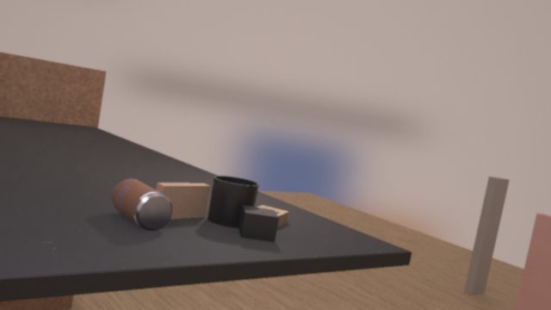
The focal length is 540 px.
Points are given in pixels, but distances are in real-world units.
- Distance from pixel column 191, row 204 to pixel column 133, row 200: 15.8 cm
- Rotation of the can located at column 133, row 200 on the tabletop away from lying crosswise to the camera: 53°
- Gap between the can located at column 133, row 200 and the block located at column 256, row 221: 13.0 cm
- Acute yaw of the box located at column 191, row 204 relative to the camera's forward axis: 41°
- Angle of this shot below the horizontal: 5°
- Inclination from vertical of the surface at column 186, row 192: 0°
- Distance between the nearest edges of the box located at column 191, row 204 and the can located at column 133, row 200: 0.7 cm
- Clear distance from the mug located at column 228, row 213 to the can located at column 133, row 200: 11.8 cm
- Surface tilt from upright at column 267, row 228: 0°
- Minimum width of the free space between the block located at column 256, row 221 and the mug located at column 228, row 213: 0.5 cm
